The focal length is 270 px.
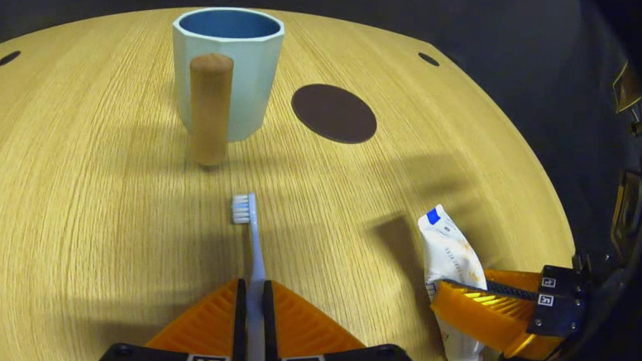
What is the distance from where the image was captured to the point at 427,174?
0.275m

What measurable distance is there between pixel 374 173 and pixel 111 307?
9.83 inches

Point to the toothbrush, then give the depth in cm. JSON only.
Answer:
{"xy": [258, 270], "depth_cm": 14.2}

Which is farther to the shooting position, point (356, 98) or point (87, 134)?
point (356, 98)

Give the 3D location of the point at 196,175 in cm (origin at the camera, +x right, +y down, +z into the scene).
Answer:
(-9.6, -0.5, 18.9)

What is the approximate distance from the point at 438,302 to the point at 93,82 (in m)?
0.422

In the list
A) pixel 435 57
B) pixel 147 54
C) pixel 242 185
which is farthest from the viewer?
pixel 435 57

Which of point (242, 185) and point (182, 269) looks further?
point (242, 185)

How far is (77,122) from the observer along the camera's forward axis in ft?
0.562

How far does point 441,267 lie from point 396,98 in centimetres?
26.4

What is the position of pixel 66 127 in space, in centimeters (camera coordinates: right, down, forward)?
(-24.4, -6.1, 16.4)

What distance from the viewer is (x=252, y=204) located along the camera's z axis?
6.97 inches

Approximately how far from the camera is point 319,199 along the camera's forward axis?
0.698 ft

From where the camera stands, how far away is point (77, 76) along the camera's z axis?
20.0 cm

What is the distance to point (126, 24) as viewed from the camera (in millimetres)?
286

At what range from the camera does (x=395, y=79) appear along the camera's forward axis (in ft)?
1.263

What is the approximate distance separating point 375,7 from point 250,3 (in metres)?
0.277

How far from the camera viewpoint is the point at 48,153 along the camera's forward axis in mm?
144
